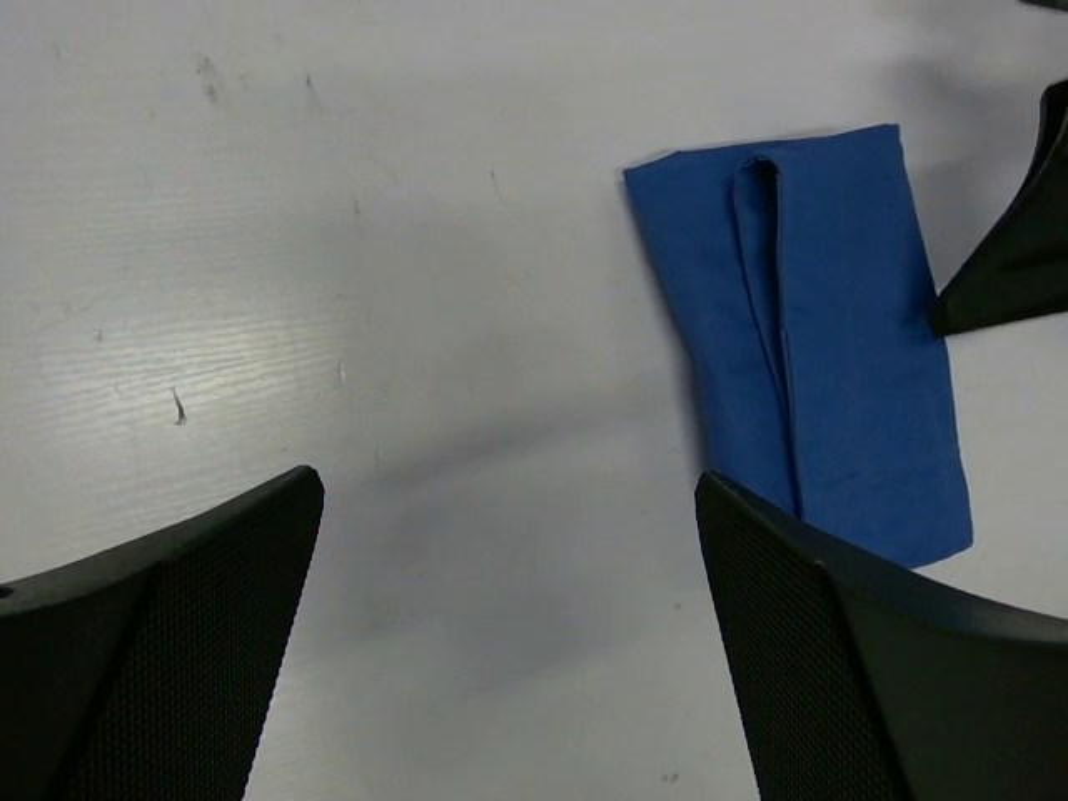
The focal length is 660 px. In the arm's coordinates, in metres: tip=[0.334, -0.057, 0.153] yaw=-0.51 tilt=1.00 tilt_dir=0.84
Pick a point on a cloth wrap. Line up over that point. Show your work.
Cloth wrap: pixel (818, 334)
Going straight down, the gripper lands at: (415, 468)
Error right in the picture ≈ 0.184 m
Error up in the picture ≈ 0.065 m
Picture right, in the arm's axes = (cos(yaw), sin(yaw)) = (cos(-0.51), sin(-0.51)) = (0.873, -0.488)
Picture up, in the arm's axes = (-sin(yaw), cos(yaw)) = (0.488, 0.873)
Move = error right * picture right + error up * picture up = 0.184 * (0.873, -0.488) + 0.065 * (0.488, 0.873) = (0.192, -0.033) m
New position = tip + move = (0.334, -0.057) + (0.192, -0.033) = (0.526, -0.090) m
Distance to move = sqrt(0.192^2 + (-0.033)^2) = 0.195 m
Already lined up (within 0.02 m)? 0.195 >= 0.02, so no
